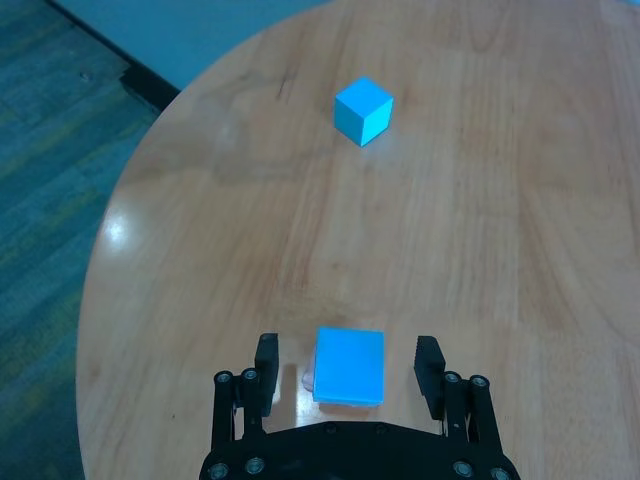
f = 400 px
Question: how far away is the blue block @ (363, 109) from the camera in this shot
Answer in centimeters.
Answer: ~28 centimetres

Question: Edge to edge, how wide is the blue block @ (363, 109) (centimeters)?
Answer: ~4 centimetres

